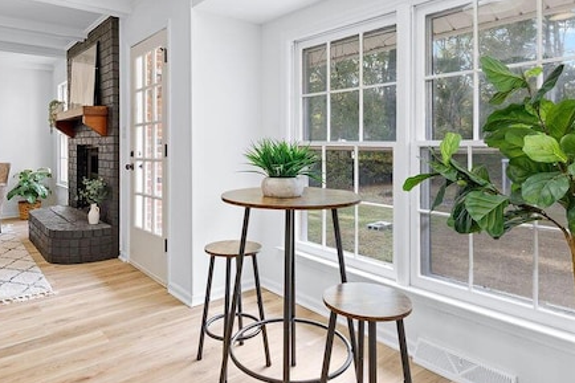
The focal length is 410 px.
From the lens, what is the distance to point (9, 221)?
6192 millimetres

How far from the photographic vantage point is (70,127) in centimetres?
527

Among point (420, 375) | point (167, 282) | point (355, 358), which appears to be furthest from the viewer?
point (167, 282)

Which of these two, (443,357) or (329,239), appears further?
(329,239)

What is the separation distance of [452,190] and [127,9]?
3.34m

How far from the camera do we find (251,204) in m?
1.70

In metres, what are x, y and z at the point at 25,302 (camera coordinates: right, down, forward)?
(-1.98, 0.84, 3.04)

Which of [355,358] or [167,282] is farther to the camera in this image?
[167,282]

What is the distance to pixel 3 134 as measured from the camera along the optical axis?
6.46m

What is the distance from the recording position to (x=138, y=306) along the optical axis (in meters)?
3.03

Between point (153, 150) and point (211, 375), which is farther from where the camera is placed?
point (153, 150)

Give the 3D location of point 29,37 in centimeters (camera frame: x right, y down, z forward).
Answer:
(-325, -194, 485)

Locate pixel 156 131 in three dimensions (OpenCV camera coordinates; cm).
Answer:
(-116, -53, 354)

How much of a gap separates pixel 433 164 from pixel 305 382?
3.31 ft

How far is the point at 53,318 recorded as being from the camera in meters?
2.78

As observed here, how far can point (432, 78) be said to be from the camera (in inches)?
91.1

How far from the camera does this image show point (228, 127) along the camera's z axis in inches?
125

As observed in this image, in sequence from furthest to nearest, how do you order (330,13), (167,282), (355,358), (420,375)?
(167,282)
(330,13)
(420,375)
(355,358)

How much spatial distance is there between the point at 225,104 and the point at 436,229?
1.75 meters

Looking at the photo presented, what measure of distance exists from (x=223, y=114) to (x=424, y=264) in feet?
5.78

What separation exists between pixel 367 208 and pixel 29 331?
231cm

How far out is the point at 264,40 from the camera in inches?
130

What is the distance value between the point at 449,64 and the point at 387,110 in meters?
0.44
